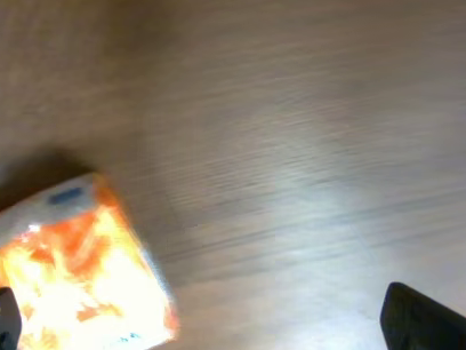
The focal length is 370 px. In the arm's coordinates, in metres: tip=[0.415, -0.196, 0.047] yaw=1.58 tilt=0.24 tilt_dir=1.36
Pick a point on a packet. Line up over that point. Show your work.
Packet: pixel (56, 248)
Where the gripper would land: (168, 193)
Offset right in the image ≈ -0.038 m
Offset up in the image ≈ -0.002 m
Image right, in the arm's axes = (cos(yaw), sin(yaw)) = (cos(1.58), sin(1.58)) = (-0.009, 1.000)
Image up, in the arm's axes = (-sin(yaw), cos(yaw)) = (-1.000, -0.009)
Move = offset right * image right + offset up * image up = -0.038 * (-0.009, 1.000) + (-0.002) * (-1.000, -0.009) = (0.002, -0.038) m
Goal = tip + move = (0.415, -0.196) + (0.002, -0.038) = (0.417, -0.234) m
Length of the move = sqrt(0.002^2 + (-0.038)^2) = 0.038 m
Already lined up (within 0.02 m)? 0.038 >= 0.02, so no
